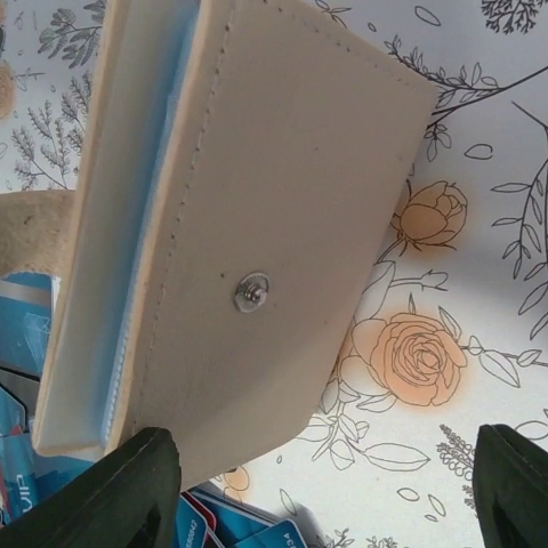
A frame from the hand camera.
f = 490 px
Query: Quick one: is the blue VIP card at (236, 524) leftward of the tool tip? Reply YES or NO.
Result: YES
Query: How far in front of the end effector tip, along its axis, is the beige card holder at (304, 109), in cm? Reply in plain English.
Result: Measured along the approach axis, the fingertips are short of the beige card holder at (304, 109) by 2.0 centimeters.
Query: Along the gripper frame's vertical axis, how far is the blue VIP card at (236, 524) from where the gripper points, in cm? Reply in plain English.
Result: The gripper's vertical error to the blue VIP card at (236, 524), expressed in its own frame, is 8.5 centimeters down.
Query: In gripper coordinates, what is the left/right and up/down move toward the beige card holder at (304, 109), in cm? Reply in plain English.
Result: To line the gripper up with the beige card holder at (304, 109) in its own frame, it should move 0.6 centimeters to the left and 6.1 centimeters up.
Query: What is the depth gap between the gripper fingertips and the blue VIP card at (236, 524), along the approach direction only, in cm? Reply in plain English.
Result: Moving straight along its axis, the tool tip reaches the level of the blue VIP card at (236, 524) after 4.9 centimeters.
